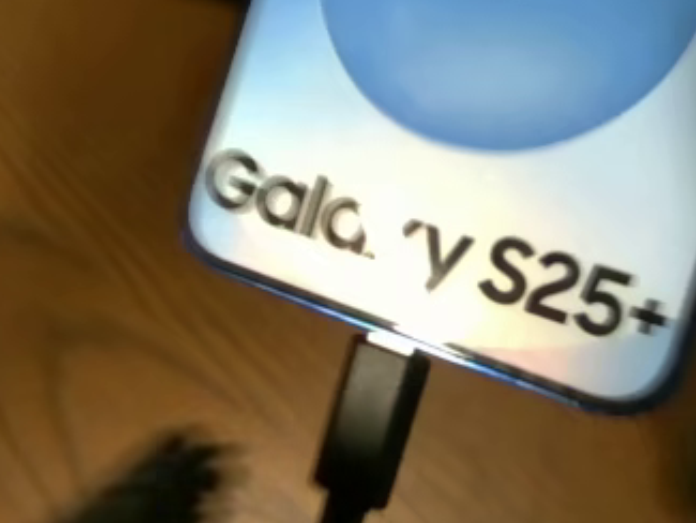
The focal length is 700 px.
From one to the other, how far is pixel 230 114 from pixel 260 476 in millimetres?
220

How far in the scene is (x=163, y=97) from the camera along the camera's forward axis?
0.364m

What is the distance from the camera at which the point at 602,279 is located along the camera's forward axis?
81 mm

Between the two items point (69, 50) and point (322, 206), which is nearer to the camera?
point (322, 206)

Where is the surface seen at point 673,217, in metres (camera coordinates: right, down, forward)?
(0.039, -0.005, 0.079)

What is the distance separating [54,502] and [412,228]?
0.909 ft

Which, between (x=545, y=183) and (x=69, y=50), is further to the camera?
(x=69, y=50)

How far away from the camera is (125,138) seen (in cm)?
36.1

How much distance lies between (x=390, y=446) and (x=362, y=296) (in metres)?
0.021

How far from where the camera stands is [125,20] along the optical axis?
38.7cm

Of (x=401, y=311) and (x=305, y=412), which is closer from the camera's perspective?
(x=401, y=311)

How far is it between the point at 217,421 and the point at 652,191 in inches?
9.93

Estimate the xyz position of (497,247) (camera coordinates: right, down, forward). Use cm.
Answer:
(1.9, -0.2, 8.5)

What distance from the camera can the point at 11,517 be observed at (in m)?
0.314

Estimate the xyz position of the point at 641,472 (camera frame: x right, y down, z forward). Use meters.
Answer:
(0.110, 0.079, 0.254)

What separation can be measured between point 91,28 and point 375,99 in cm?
34.8

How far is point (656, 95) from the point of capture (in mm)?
80

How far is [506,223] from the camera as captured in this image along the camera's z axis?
0.085m

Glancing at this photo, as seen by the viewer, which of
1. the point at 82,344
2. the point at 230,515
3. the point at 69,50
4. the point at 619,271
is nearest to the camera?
the point at 619,271

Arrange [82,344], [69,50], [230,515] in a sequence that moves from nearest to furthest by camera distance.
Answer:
[230,515] < [82,344] < [69,50]

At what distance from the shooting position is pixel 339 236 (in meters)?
0.093

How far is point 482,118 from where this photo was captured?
0.283 feet

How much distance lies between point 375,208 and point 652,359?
0.039 meters
